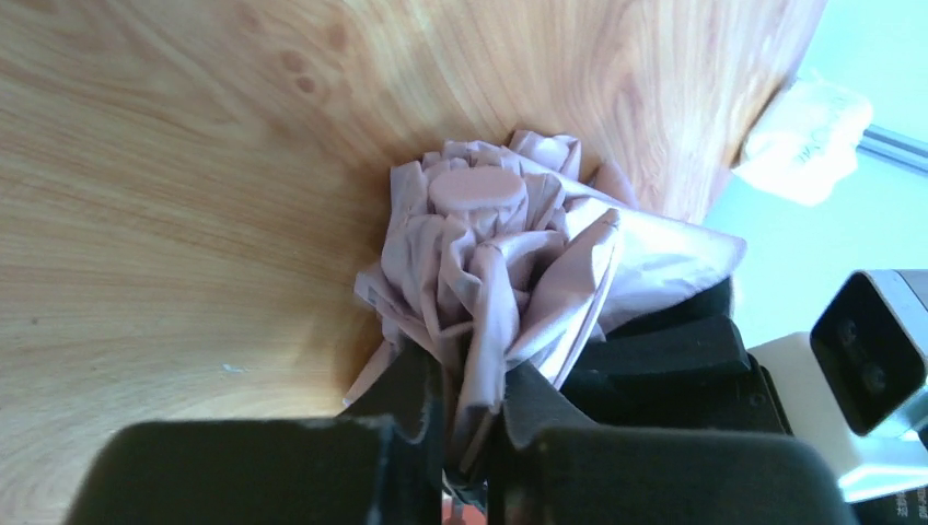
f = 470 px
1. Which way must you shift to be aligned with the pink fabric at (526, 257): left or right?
Right
